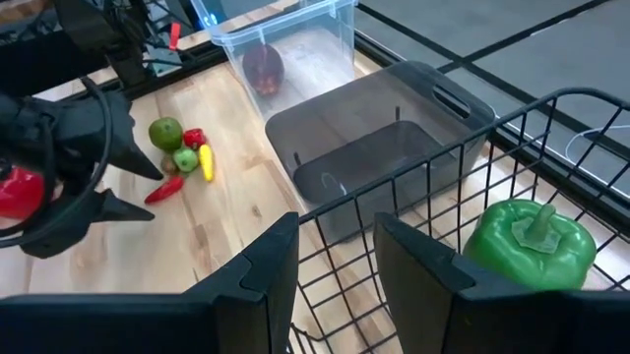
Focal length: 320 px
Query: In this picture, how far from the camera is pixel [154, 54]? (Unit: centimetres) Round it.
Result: The camera is 61 cm from pixel [154, 54].
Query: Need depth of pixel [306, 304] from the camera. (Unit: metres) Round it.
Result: Close to 0.29 m.
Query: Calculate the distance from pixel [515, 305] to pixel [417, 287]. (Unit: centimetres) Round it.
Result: Close to 3 cm.
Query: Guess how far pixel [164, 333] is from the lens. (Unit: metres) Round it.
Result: Approximately 0.03 m.
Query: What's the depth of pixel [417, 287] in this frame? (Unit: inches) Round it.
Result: Pixel [417, 287] sits about 3 in away.
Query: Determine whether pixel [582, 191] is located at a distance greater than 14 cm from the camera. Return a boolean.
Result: True
